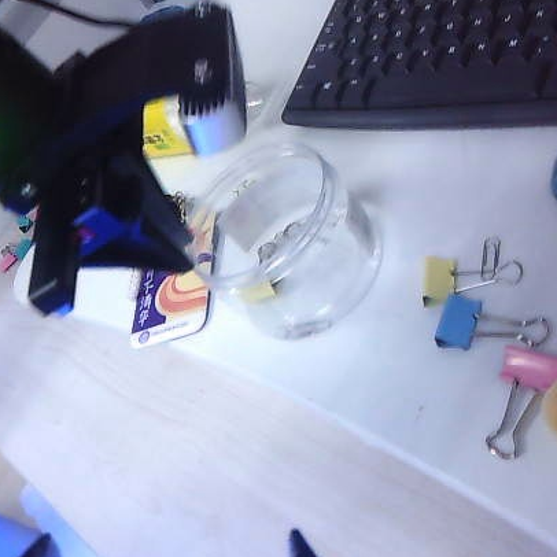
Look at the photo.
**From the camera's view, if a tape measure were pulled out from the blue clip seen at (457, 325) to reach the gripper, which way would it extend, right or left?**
Left

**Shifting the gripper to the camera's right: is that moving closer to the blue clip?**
Yes

